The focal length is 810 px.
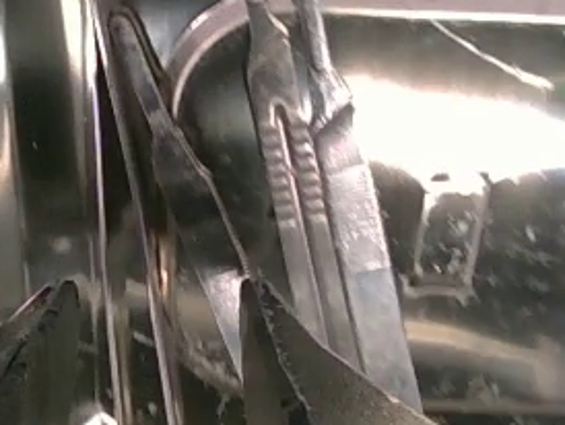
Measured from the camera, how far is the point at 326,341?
0.516 feet

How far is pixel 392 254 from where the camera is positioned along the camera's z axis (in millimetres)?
163

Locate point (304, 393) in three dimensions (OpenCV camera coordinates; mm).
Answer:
(2, 20, 93)

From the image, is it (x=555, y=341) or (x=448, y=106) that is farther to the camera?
(x=555, y=341)

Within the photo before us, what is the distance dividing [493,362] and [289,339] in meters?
0.079

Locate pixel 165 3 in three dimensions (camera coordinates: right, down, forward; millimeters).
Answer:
(-20, -36, 137)

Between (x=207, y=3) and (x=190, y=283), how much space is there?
0.058m

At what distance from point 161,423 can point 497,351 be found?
0.075 metres

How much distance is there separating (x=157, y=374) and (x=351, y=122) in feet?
0.233

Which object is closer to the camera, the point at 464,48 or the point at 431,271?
the point at 464,48

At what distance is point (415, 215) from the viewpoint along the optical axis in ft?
0.520

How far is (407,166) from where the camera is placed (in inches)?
6.04

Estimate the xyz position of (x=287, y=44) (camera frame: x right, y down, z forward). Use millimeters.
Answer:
(1, -30, 141)

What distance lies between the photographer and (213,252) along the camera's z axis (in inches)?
6.30

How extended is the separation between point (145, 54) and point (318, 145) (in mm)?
35

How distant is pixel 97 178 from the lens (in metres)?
0.152

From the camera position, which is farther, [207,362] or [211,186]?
[207,362]

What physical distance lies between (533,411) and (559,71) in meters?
0.079

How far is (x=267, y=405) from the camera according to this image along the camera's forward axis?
97mm

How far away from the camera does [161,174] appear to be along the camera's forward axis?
0.151 m

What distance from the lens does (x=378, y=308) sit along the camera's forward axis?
156 millimetres
